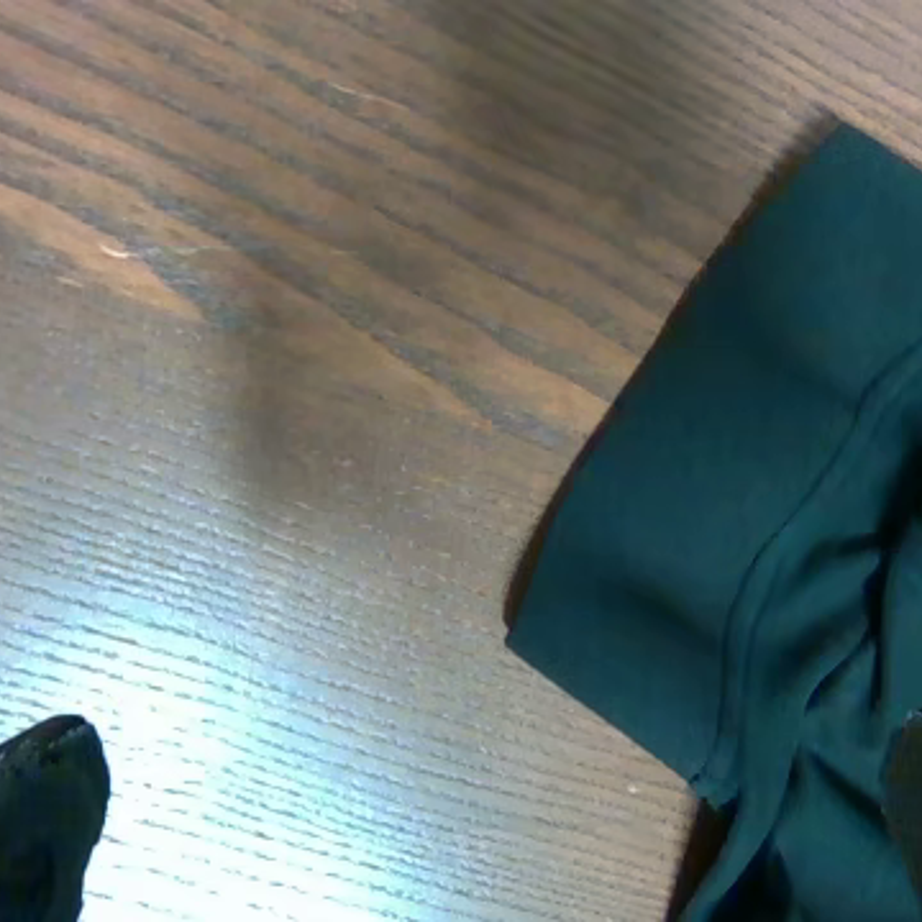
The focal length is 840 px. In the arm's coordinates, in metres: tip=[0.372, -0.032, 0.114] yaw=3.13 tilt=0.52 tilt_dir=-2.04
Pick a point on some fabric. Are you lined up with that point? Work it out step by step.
Fabric: pixel (877, 533)
Spot straight below the gripper: (377, 594)
Gap right in the image ≈ 0.147 m
Gap up in the image ≈ 0.015 m
Image right, in the arm's axes = (cos(yaw), sin(yaw)) = (cos(3.13), sin(3.13)) = (-1.000, 0.012)
Image up, in the arm's axes = (-sin(yaw), cos(yaw)) = (-0.012, -1.000)
Move = gap right · image right + gap up · image up = 0.147 · (-1.000, 0.012) + 0.015 · (-0.012, -1.000) = (-0.147, -0.013) m
New position = tip + move = (0.372, -0.032) + (-0.147, -0.013) = (0.225, -0.045) m
Length of the move = √((-0.147)² + (-0.013)²) = 0.148 m
Lined up (within 0.02 m)? 0.148 ≥ 0.02, so no
